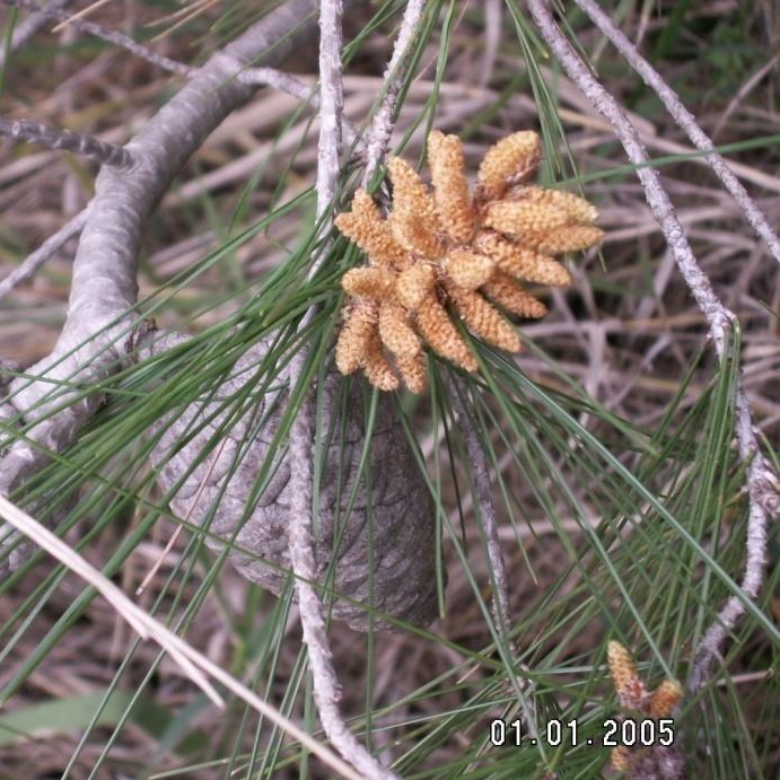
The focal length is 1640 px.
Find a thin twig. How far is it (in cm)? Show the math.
Pixel: (484, 516)
Opposite edges: (453, 378), (514, 656)
Apparent span = sqrt((514 - 453)^2 + (656 - 378)^2) = 285 px
Actual span ≈ 5.8 cm
Distance from the camera = focal length * actual span / apparent span = 1640 * 5.8 / 285 = 33.4 cm
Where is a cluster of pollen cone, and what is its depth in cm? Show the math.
Pixel: (454, 257)
Opposite edges: (336, 364), (537, 165)
Apparent span = sqrt((537 - 336)^2 + (364 - 165)^2) = 283 px
Actual span ≈ 5.0 cm
Distance from the camera = focal length * actual span / apparent span = 1640 * 5.0 / 283 = 29.0 cm
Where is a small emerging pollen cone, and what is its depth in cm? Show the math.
Pixel: (450, 186)
Opposite edges: (438, 131), (462, 242)
Apparent span = sqrt((462 - 438)^2 + (242 - 131)^2) = 114 px
Actual span ≈ 2.0 cm
Distance from the camera = focal length * actual span / apparent span = 1640 * 2.0 / 114 = 28.8 cm
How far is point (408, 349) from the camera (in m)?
0.287
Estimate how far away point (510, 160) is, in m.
0.285
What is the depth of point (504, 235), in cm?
29.0
